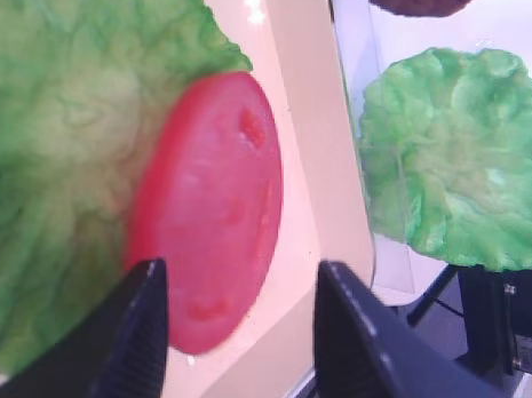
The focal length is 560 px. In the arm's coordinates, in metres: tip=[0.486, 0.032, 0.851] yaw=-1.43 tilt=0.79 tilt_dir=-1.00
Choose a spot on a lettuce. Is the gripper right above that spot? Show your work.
Lettuce: pixel (22, 133)
Where the gripper would land: (156, 254)
Error right in the image: about -0.025 m
Error up in the image: about 0.032 m
Image right, in the arm's axes = (cos(yaw), sin(yaw)) = (cos(-1.43), sin(-1.43)) = (0.140, -0.990)
Image up, in the arm's axes = (-sin(yaw), cos(yaw)) = (0.990, 0.140)
Move = error right * image right + error up * image up = -0.025 * (0.140, -0.990) + 0.032 * (0.990, 0.140) = (0.028, 0.029) m
Goal = tip + move = (0.486, 0.032) + (0.028, 0.029) = (0.514, 0.061) m
Distance to move = sqrt(0.028^2 + 0.029^2) = 0.040 m
Lined up (within 0.02 m)? 0.040 >= 0.02, so no
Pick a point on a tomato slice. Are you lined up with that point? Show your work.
Tomato slice: pixel (209, 206)
Where the gripper would land: (156, 254)
Error right in the image: about 0.019 m
Error up in the image: about 0.010 m
Image right, in the arm's axes = (cos(yaw), sin(yaw)) = (cos(-1.43), sin(-1.43)) = (0.140, -0.990)
Image up, in the arm's axes = (-sin(yaw), cos(yaw)) = (0.990, 0.140)
Move = error right * image right + error up * image up = 0.019 * (0.140, -0.990) + 0.010 * (0.990, 0.140) = (0.013, -0.017) m
Goal = tip + move = (0.486, 0.032) + (0.013, -0.017) = (0.499, 0.015) m
Distance to move = sqrt(0.013^2 + (-0.017)^2) = 0.021 m
Lined up (within 0.02 m)? 0.021 >= 0.02, so no
